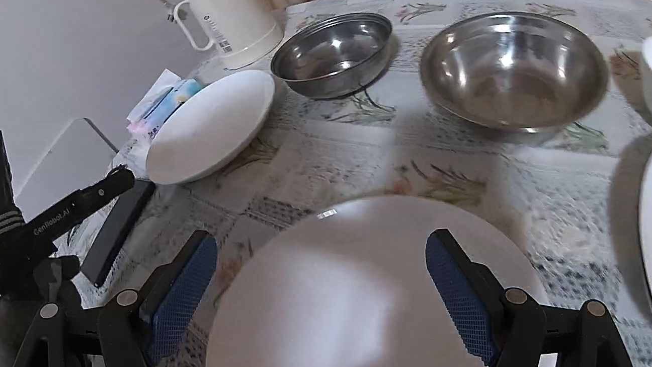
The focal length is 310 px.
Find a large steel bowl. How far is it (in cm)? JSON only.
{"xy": [339, 54], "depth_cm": 37.9}
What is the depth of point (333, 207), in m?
0.206
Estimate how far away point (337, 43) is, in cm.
37.9
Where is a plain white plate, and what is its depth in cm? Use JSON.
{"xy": [336, 343], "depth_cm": 16.1}
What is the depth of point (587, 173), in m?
0.165
